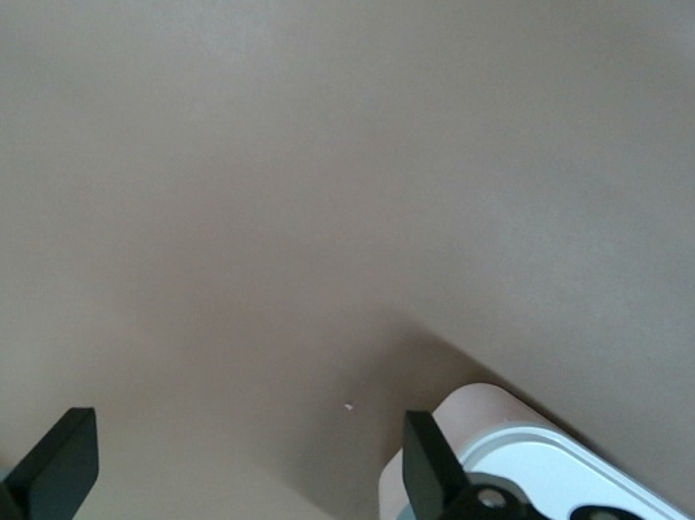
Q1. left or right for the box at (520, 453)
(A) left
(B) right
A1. B

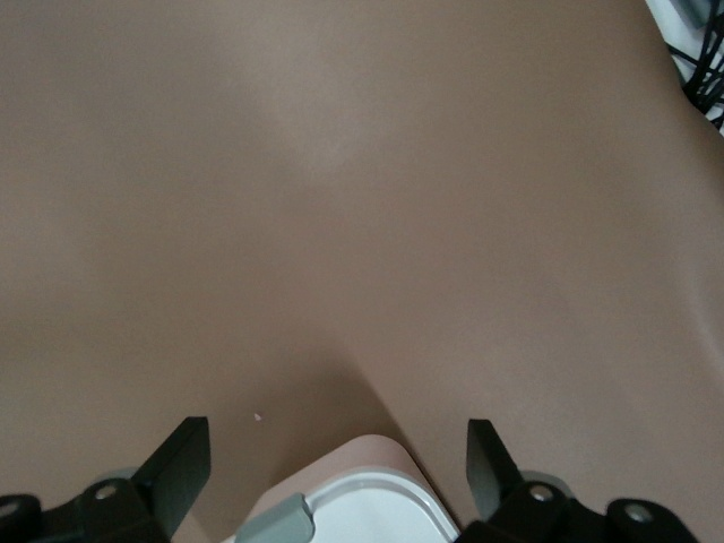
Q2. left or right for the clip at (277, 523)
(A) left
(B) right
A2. A

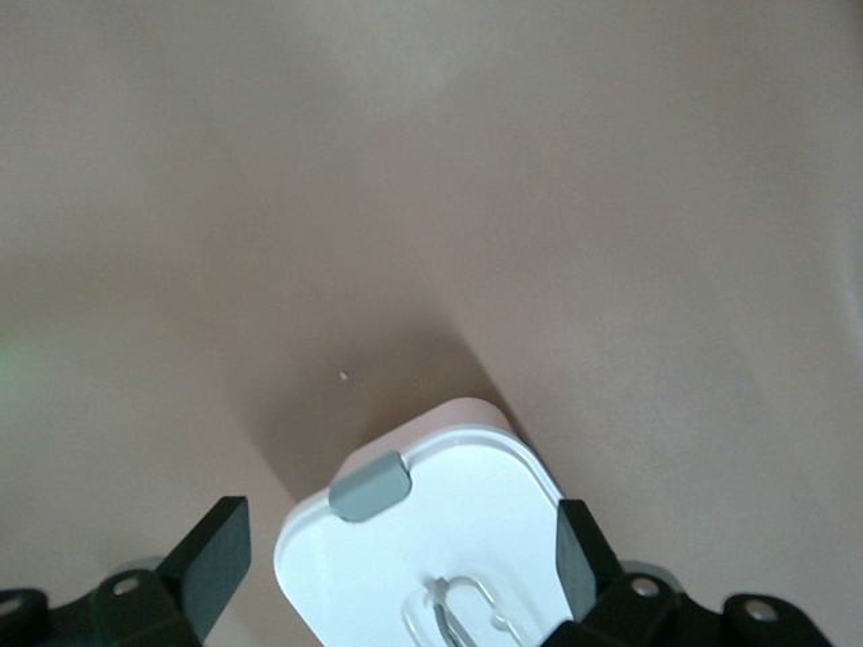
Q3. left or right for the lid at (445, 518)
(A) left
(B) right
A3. B

